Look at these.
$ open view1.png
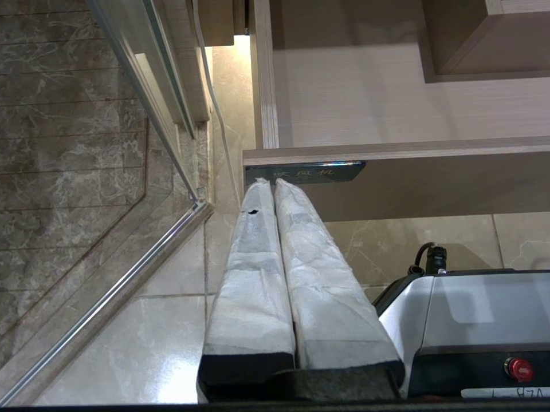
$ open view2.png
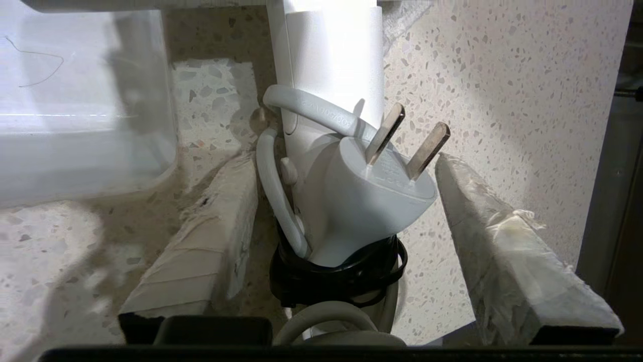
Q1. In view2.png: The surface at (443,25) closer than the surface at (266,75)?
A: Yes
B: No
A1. B

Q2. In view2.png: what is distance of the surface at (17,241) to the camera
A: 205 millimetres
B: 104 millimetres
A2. B

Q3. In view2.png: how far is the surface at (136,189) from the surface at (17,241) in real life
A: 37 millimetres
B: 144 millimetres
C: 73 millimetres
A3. A

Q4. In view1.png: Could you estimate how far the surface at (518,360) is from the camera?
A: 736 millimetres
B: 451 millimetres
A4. B

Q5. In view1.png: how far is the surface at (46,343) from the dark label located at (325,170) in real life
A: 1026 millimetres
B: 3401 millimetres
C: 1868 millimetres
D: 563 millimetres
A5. D

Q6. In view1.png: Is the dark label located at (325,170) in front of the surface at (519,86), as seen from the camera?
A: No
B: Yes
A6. B

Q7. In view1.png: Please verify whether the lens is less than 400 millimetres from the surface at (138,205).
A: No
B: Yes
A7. A

